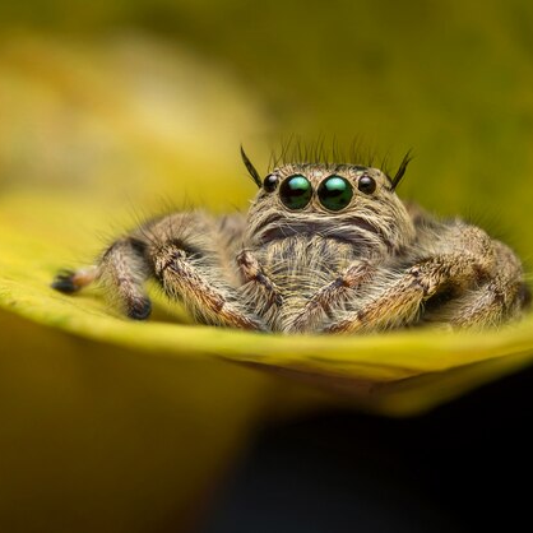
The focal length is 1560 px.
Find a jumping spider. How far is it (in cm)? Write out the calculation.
Location: (316, 262)
Endpoints: (60, 273), (519, 262)
Apparent size = √((519 - 60)² + (273 - 262)²) = 459 px
True size ≈ 1.2 cm
Distance = focal length · true size / apparent size = 1560 · 1.2 / 459 = 4.1 cm
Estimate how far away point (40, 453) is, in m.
0.04
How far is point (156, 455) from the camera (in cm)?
4.8
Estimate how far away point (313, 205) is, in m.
0.04
